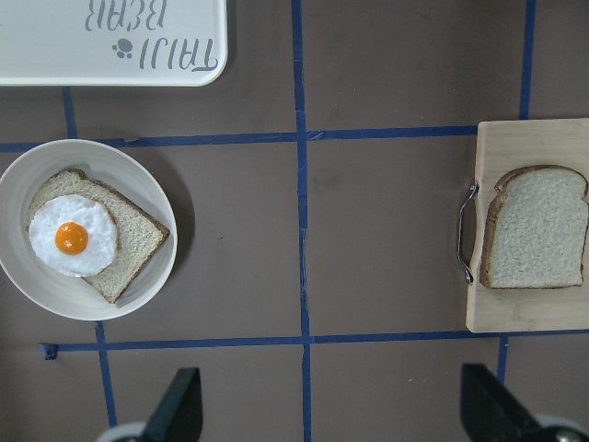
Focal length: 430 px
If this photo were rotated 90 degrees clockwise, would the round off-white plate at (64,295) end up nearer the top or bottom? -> top
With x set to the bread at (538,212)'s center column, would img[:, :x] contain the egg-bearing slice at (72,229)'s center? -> yes
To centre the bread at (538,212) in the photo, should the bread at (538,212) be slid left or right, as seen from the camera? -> left
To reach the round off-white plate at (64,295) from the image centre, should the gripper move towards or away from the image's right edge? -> away from
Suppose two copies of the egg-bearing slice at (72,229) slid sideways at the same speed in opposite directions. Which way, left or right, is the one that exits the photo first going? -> left
